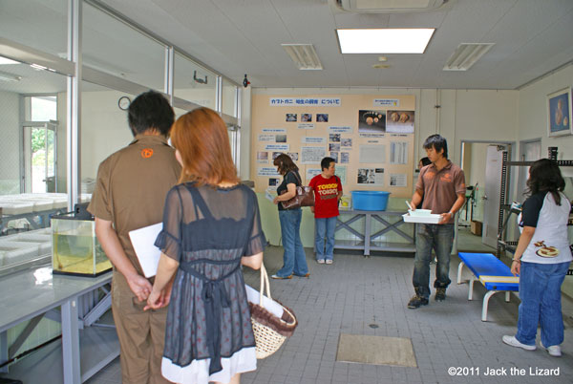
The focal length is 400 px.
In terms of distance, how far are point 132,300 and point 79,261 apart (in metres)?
1.05

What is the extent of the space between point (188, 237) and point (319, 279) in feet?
11.7

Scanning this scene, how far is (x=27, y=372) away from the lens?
7.78 feet

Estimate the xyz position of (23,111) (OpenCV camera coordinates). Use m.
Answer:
(-1.88, -0.58, 2.84)

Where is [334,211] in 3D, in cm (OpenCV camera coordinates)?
(67, 27, 548)

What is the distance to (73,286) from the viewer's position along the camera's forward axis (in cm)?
226

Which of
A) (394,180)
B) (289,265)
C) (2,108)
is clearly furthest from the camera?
(394,180)

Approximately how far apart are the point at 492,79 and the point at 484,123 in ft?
2.89

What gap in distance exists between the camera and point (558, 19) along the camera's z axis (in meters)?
3.36

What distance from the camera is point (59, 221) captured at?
242 cm

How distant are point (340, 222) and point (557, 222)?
371 cm

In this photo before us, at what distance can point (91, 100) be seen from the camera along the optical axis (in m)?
3.21

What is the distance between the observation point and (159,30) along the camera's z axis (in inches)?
153

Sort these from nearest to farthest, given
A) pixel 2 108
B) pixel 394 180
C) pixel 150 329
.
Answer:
pixel 150 329 < pixel 2 108 < pixel 394 180

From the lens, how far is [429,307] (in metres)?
3.84

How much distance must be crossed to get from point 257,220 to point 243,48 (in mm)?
3398

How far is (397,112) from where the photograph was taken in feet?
20.9

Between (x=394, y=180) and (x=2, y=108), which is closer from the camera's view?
(x=2, y=108)

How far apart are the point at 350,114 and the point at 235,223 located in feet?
17.6

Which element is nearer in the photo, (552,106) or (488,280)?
(488,280)

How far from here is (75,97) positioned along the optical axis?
2.88m

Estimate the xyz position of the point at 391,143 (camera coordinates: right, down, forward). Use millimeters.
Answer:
(1681, -775, 6375)
